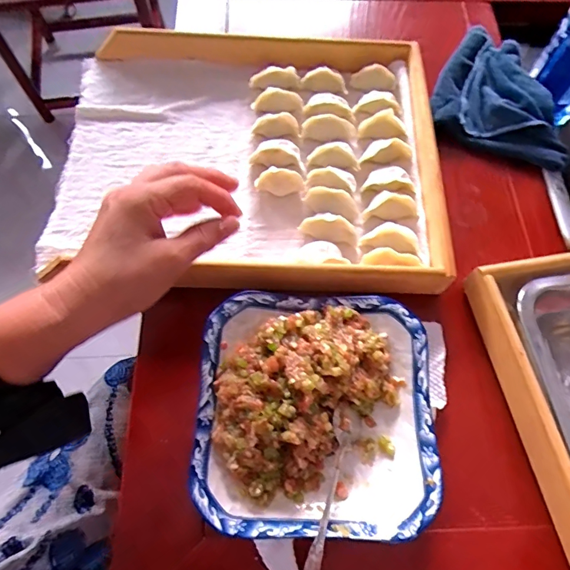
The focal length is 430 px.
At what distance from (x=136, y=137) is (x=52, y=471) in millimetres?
369

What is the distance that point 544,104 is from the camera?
18.69 inches

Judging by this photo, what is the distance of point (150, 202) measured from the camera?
10.93 inches

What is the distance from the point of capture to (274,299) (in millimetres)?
377

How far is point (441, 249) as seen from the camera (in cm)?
39.8

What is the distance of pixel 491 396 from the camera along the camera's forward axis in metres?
0.377

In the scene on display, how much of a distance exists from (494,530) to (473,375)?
4.77 inches

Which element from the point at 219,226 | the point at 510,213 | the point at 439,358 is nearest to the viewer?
the point at 219,226

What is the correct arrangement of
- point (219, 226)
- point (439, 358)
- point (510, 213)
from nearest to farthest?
point (219, 226), point (439, 358), point (510, 213)

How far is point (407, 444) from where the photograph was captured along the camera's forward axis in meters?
0.339

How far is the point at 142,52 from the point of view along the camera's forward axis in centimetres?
53.1

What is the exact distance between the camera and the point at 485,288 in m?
0.385

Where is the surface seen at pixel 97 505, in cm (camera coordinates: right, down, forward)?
(-18.7, 22.0, 42.9)

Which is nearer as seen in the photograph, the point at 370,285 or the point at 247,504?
the point at 247,504

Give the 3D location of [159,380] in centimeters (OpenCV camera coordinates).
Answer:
(-11.7, 8.9, 40.3)

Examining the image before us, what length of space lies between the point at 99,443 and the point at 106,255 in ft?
0.919

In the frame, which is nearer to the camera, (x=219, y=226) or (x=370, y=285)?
(x=219, y=226)

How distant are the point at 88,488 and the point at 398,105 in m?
0.526

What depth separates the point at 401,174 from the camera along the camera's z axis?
0.446 metres

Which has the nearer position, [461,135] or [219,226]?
[219,226]

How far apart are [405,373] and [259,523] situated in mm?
164

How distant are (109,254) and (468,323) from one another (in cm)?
31.6

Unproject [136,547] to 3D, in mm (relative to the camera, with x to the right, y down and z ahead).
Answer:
(-113, 200, 327)
